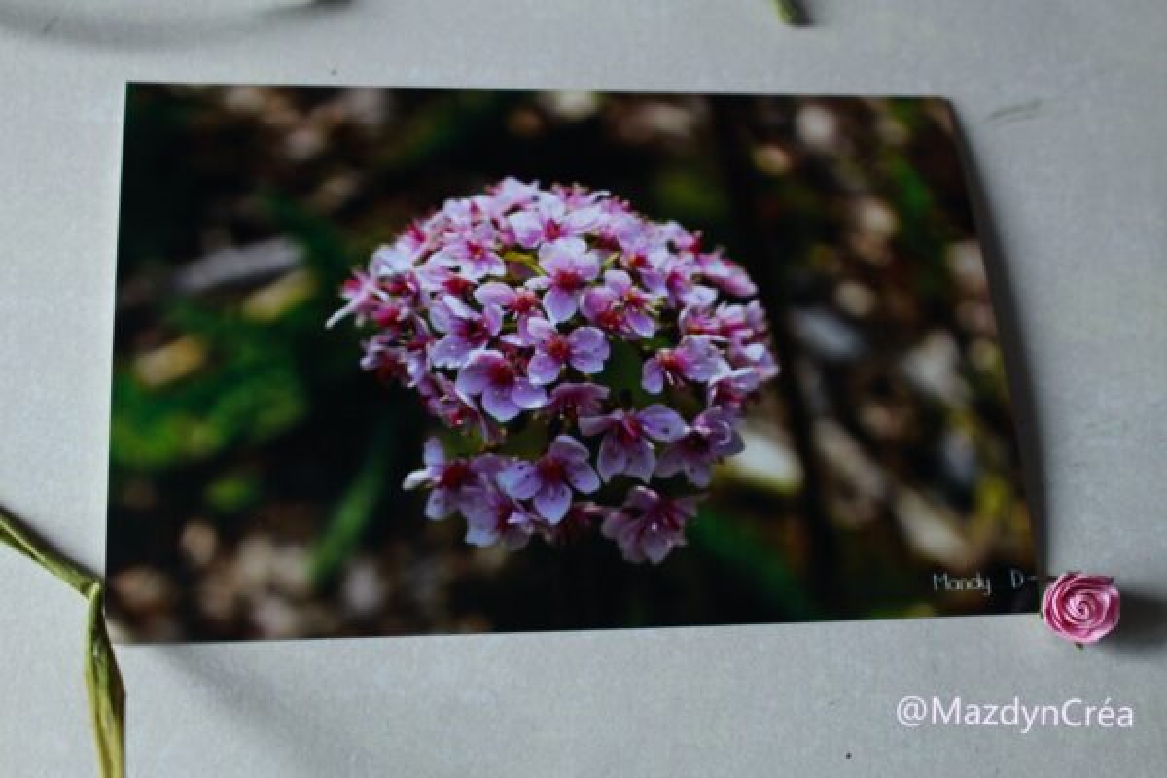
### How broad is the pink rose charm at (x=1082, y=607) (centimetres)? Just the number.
1.3

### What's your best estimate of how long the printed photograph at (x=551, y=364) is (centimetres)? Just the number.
14.8

